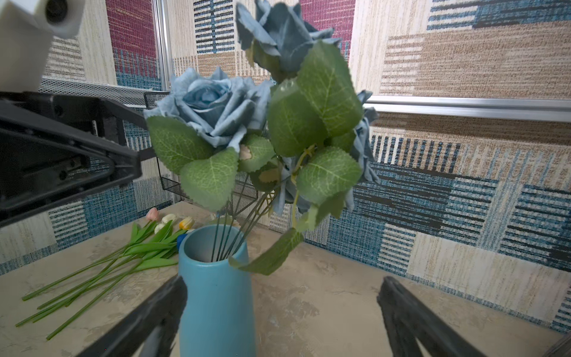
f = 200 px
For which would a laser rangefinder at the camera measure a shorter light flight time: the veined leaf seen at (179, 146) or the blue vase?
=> the veined leaf
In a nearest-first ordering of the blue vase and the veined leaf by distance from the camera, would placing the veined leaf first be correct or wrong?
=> correct
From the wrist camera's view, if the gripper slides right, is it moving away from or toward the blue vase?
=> away from
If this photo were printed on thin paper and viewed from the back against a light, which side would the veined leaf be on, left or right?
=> right
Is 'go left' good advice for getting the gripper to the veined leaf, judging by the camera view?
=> yes
